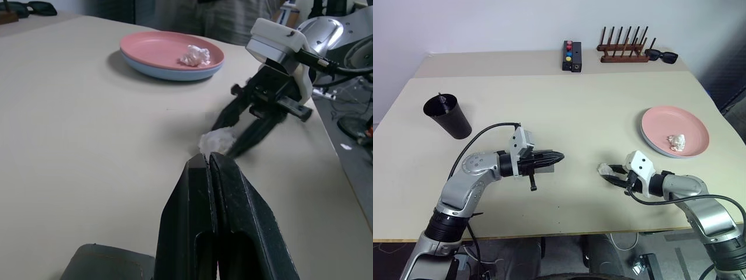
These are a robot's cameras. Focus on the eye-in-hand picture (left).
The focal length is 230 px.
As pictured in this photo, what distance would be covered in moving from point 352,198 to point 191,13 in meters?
0.813

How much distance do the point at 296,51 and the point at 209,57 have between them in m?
0.264

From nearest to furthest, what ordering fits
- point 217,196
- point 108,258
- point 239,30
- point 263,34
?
point 217,196
point 108,258
point 263,34
point 239,30

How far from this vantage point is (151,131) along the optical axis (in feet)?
0.872

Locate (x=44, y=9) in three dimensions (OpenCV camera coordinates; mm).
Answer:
(-378, -351, 602)

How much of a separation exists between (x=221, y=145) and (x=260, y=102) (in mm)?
64

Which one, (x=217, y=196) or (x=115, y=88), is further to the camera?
(x=115, y=88)

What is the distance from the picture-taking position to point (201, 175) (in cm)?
7.4

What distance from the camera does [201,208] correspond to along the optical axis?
6.2 cm

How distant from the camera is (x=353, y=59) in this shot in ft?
0.812

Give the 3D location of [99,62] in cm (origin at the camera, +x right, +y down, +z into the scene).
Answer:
(-15.0, -13.6, 39.5)

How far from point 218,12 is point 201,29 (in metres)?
0.081

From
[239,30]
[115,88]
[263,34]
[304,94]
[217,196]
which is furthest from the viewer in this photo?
[239,30]

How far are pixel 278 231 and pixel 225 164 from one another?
0.027 metres

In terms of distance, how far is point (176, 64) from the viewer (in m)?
0.416

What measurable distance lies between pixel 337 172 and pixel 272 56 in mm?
161

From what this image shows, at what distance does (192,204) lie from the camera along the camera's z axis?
6.4 cm

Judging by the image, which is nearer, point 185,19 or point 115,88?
point 115,88

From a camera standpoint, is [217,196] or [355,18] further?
[355,18]

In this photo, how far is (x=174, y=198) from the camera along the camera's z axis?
0.070 m

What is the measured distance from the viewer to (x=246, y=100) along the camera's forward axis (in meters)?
0.258

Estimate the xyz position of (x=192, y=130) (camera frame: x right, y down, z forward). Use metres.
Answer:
(0.006, -0.013, 0.276)

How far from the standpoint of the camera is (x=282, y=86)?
0.227 metres
